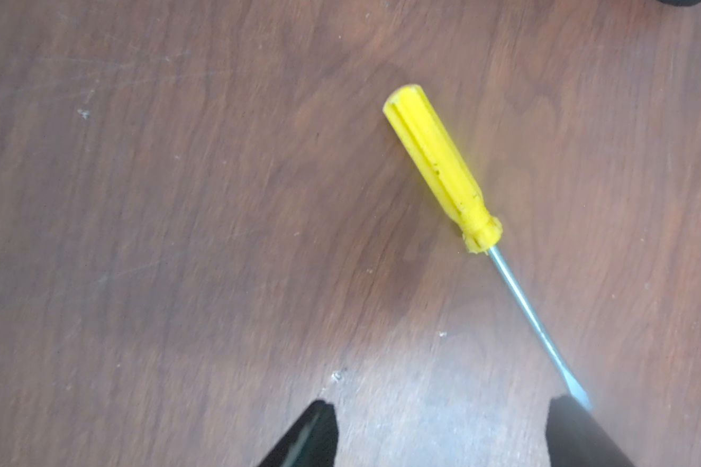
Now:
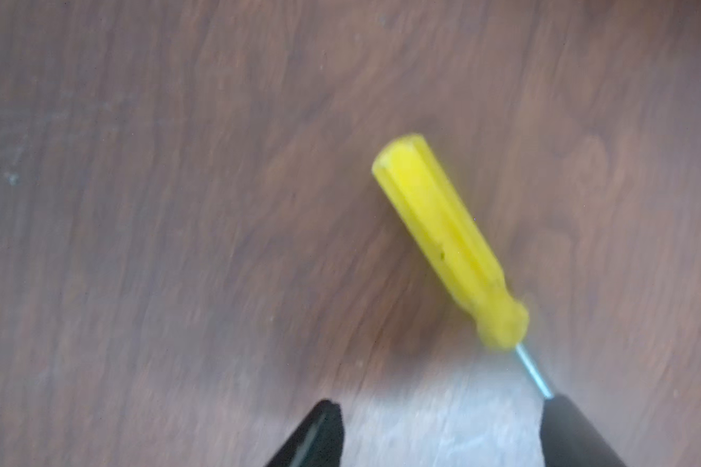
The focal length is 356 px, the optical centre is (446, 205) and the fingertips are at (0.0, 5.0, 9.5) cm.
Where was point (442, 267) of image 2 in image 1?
[436, 183]
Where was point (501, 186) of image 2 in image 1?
[477, 133]
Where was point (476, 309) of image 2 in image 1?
[462, 217]
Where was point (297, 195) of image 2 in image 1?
[320, 134]
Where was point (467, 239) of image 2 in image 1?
[456, 161]
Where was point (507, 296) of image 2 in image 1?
[485, 210]
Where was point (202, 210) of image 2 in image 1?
[243, 144]
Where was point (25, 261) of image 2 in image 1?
[91, 183]
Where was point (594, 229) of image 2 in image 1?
[547, 167]
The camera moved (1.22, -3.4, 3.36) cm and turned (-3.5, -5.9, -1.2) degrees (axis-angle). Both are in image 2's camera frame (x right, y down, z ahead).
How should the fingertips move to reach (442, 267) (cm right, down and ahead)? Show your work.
In image 1: (436, 183)
Lens distortion: small
With the camera's turn undone = (436, 183) rotated by (3.5, 5.9, 1.2) degrees = (473, 161)
Disparity in y = 161 - 267 = -106 px
Pixels from centre = 161 - 205 = -44 px
Depth = (focal length * move down - pixels from centre * move ahead) / disparity = (356 * (-3.4) - (-44) * 3.36) / (-106) = (-1210.4 - (-147.84)) / (-106) = -1062.56 / (-106) = 10.0 cm
Right of the camera = (x - centre x) * depth / focal length = (442 - 446) * 10.0 / 356 = -0.1 cm
Down from the camera = (y - centre y) * depth / focal length = (267 - 205) * 10.0 / 356 = 1.7 cm
From the fingertips = (right, down, depth) - fingertips = (-0.1, 1.7, 10.0) - (0.0, 5.0, 9.5) = (-0.1, -3.3, 0.5) cm
Is that point where the fingertips would close? no
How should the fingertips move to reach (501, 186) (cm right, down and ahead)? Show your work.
In image 1: (477, 133)
Lens distortion: small
With the camera's turn undone = (477, 133) rotated by (3.5, 5.9, 1.2) degrees = (517, 110)
Disparity in y = 110 - 186 = -76 px
Pixels from centre = 110 - 205 = -95 px
Depth = (focal length * move down - pixels from centre * move ahead) / disparity = (356 * (-3.4) - (-95) * 3.36) / (-76) = (-1210.4 - (-319.2)) / (-76) = -891.2 / (-76) = 11.7 cm
Right of the camera = (x - centre x) * depth / focal length = (501 - 446) * 11.7 / 356 = 1.8 cm
Down from the camera = (y - centre y) * depth / focal length = (186 - 205) * 11.7 / 356 = -0.6 cm
From the fingertips = (right, down, depth) - fingertips = (1.8, -0.6, 11.7) - (0.0, 5.0, 9.5) = (1.8, -5.6, 2.2) cm
Is that point where the fingertips would close? no
